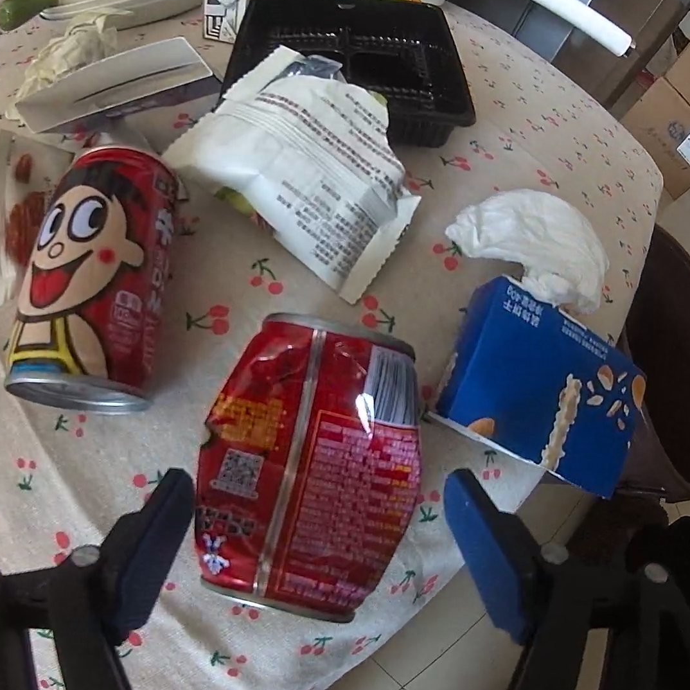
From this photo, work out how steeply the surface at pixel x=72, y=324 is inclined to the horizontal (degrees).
17
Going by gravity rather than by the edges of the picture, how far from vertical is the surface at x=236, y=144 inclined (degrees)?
66
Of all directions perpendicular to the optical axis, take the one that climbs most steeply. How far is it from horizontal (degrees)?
23
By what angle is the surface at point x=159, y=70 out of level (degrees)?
64
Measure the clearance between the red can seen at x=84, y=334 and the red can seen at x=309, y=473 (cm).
1.8
